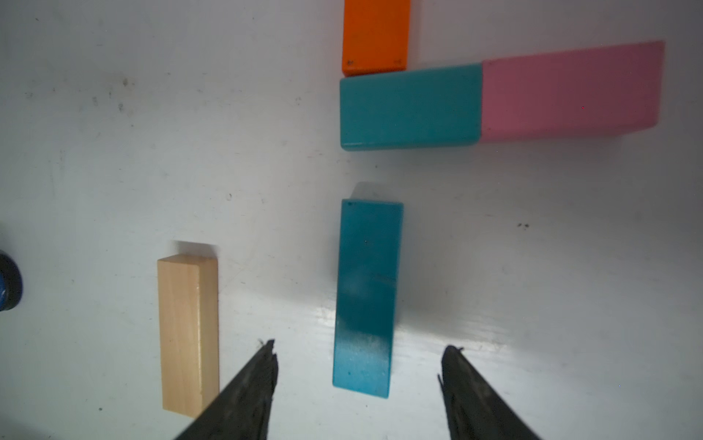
<question>Up or down, and how much, to bring the fingers in line with the long teal block seen at (364,285) in the wrist camera picture?</question>
<answer>Up 0.008m</answer>
<question>How far is the long teal block seen at (364,285) beyond where the jaws currently end, along the gripper axis?</question>
<answer>0.031m</answer>
<question>How far must the arm move sideways so the gripper is aligned with the long teal block seen at (364,285)?</question>
<answer>Right 0.001m</answer>
